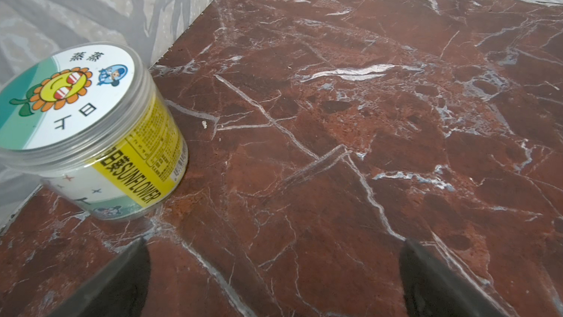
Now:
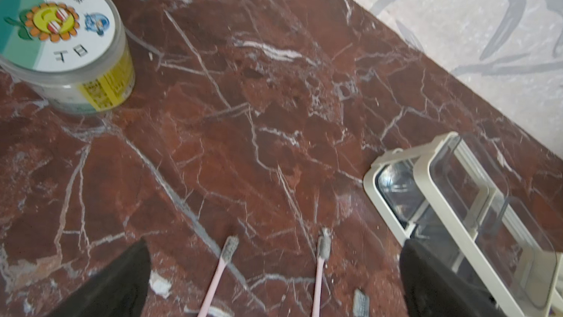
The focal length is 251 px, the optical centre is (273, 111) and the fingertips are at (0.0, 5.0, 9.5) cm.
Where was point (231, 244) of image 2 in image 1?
out of view
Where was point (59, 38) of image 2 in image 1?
[65, 103]
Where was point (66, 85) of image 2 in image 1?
[77, 167]
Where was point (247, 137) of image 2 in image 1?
[358, 195]
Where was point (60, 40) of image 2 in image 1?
[65, 105]
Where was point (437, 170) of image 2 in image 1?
out of view
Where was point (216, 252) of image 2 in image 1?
out of view
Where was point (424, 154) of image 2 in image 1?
out of view
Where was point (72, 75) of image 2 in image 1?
[76, 144]
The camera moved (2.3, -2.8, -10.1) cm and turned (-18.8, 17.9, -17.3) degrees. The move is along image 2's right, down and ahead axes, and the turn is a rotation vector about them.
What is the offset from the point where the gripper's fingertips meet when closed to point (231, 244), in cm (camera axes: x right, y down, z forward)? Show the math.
Same point in image 1: out of view, so can't triangulate
Estimated depth ≈ 25.1 cm
Right of the camera ≈ -4.2 cm
Down from the camera ≈ 12.4 cm
From the fingertips = (right, down, depth) - fingertips = (-4.2, 12.4, 25.1) - (0.0, 5.0, 9.5) = (-4.2, 7.4, 15.6) cm
Between the fingers? no
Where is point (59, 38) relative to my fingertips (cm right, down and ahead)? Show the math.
Same point in image 1: (65, 103)
Lens distortion: small
With the camera's turn undone = (65, 103) rotated by (18.8, -17.9, 17.3) degrees = (-138, -131)
Parallax in x = -138 - 59 = -197 px
Pixels from centre = -138 - 273 = -411 px
Depth = (focal length * move right - pixels from centre * move ahead) / parallax = (251 * 2.3 - (-411) * (-10.1)) / (-197) = (577.3 - 4151.1) / (-197) = -3573.8 / (-197) = 18.1 cm
Right of the camera ≈ -15.4 cm
Down from the camera ≈ -4.9 cm
From the fingertips = (right, down, depth) - fingertips = (-15.4, -4.9, 18.1) - (0.0, 5.0, 9.5) = (-15.4, -9.9, 8.6) cm
Between the fingers? no
